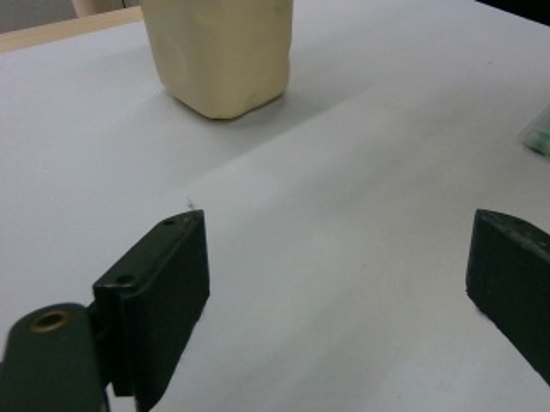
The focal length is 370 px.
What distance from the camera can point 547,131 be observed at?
258mm

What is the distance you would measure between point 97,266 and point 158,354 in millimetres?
143

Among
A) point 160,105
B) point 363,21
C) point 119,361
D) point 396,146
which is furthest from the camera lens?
point 363,21

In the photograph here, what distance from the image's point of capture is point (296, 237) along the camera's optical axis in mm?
210

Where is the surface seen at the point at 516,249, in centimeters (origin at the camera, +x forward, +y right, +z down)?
(7.7, 5.3, 1.0)

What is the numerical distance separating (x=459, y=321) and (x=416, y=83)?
237 mm

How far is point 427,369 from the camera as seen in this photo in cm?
15.9

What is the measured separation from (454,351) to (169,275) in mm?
146

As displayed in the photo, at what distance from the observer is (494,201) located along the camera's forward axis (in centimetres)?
23.0

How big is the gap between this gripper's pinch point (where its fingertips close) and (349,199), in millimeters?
122

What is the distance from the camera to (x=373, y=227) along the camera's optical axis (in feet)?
0.705

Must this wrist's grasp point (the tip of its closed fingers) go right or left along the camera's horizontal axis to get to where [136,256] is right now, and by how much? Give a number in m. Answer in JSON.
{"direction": "left", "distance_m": 0.047}

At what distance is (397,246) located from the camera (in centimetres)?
20.6

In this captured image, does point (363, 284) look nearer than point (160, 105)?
Yes

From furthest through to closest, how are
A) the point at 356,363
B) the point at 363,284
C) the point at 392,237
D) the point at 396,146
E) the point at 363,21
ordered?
the point at 363,21 → the point at 396,146 → the point at 392,237 → the point at 363,284 → the point at 356,363

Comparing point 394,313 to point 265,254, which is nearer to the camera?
point 394,313

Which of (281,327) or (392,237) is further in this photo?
(392,237)

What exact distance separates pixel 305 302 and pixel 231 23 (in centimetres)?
16.7

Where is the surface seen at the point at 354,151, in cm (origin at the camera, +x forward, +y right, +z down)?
(26.3, 5.7, -3.9)

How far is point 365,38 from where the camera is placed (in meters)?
0.396

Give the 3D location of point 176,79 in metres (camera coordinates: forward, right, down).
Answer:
(0.275, -0.070, -0.091)

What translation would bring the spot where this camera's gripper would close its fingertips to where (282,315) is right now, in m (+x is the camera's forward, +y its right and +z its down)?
(0.066, -0.016, 0.044)

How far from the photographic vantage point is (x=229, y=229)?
0.703 feet

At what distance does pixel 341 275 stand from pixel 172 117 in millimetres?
179

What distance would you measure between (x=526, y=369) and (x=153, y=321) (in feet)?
0.559

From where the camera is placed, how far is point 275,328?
17.3 centimetres

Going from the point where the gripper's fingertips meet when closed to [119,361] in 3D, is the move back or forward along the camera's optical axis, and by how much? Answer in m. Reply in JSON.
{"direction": "back", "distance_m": 0.044}
